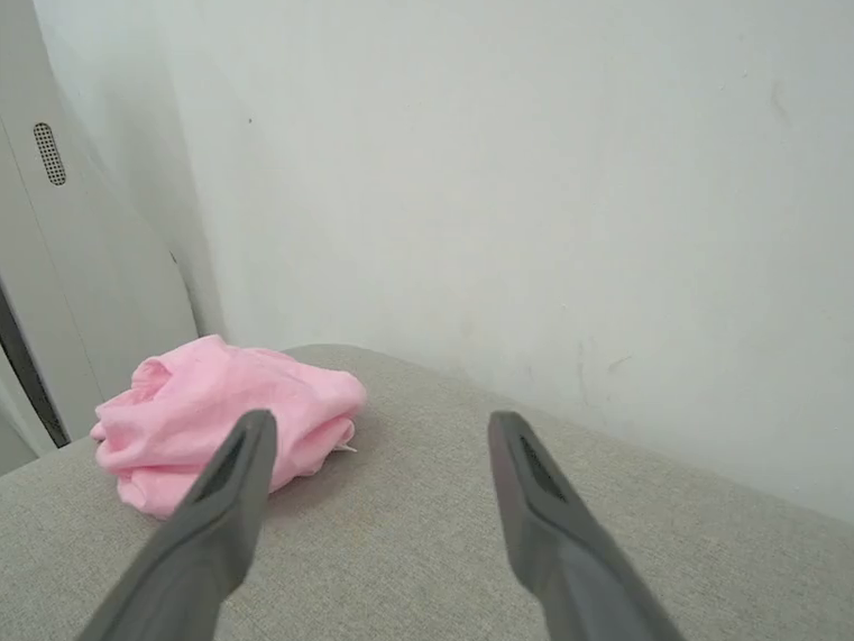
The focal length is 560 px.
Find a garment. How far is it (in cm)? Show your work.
Pixel: (207, 382)
Endpoints: (98, 448), (361, 383)
Size in pixels = sqrt((361 - 98)**2 + (448 - 383)**2) = 271 px
Actual size ~ 17.6 cm
Depth = focal length * actual size / size in pixels = 560 * 17.6 / 271 = 36.4 cm
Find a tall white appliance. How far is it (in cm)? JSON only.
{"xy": [47, 261], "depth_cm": 83.1}
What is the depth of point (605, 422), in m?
0.567
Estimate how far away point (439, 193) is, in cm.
60.5
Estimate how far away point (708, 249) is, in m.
0.438
